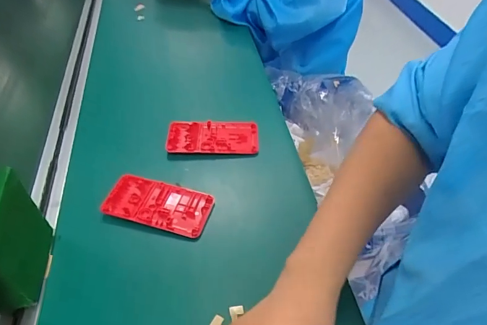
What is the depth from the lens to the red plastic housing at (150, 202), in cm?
44.7
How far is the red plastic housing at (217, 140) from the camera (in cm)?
52.6
